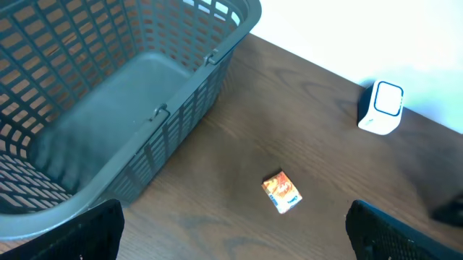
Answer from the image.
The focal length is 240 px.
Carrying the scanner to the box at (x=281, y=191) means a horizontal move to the left in the frame.
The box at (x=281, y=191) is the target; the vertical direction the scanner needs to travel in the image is down.
